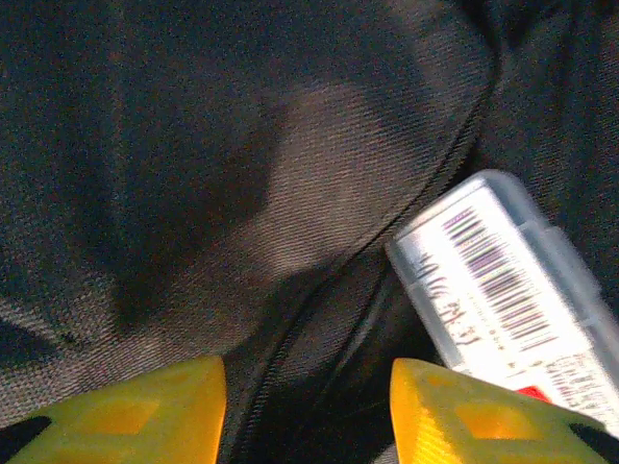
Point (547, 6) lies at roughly 13.0 centimeters from the camera.
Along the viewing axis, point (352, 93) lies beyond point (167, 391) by 3.0 centimeters.
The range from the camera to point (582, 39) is 13.3 centimeters.
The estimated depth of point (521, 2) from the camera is 12.6 centimeters.
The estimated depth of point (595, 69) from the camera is 13.4 centimeters.
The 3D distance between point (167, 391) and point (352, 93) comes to 7.9 centimeters.
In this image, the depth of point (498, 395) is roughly 7.2 centimeters.
